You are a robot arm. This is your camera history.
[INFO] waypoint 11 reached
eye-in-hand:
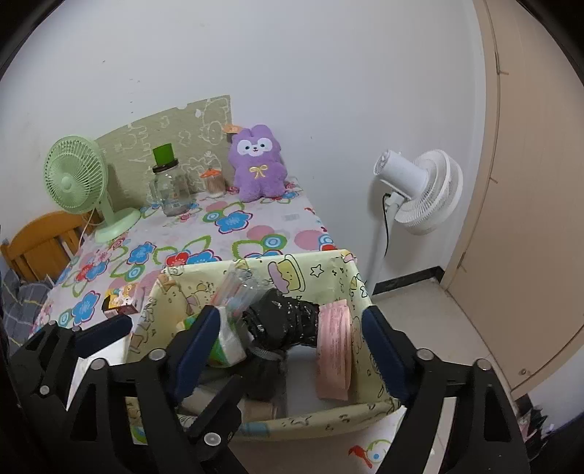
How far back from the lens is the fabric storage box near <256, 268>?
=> approximately 211 mm
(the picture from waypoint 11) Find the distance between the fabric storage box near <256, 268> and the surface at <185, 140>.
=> approximately 544 mm
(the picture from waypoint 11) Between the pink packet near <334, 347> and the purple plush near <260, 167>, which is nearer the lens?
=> the pink packet
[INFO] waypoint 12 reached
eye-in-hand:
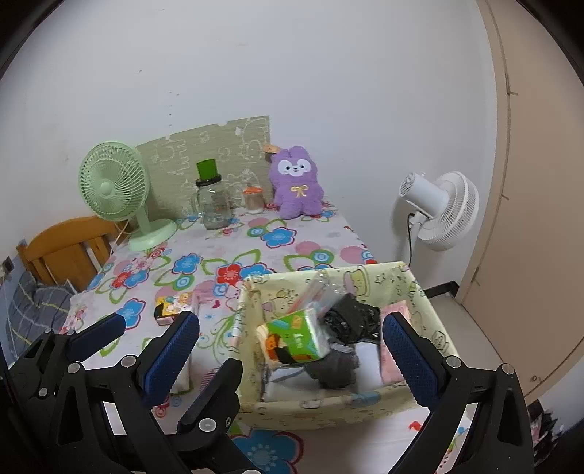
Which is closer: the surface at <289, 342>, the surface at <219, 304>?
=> the surface at <289, 342>
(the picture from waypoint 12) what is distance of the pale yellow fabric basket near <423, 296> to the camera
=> approximately 199 mm
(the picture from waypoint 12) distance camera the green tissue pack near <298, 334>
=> approximately 209 mm
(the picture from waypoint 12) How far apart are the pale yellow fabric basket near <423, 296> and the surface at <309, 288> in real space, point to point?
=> approximately 124 mm
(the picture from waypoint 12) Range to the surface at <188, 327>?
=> approximately 97 mm
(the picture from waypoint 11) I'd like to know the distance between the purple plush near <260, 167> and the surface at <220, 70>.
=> approximately 319 mm
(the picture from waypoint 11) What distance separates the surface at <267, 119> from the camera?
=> approximately 559 mm
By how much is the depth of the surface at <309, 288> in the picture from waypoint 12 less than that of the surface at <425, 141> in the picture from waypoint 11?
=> 422 mm
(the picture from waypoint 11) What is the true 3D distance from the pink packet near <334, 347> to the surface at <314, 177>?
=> approximately 604 mm
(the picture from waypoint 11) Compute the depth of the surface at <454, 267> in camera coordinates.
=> approximately 1016 mm
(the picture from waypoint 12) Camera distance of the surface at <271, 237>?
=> approximately 521 mm
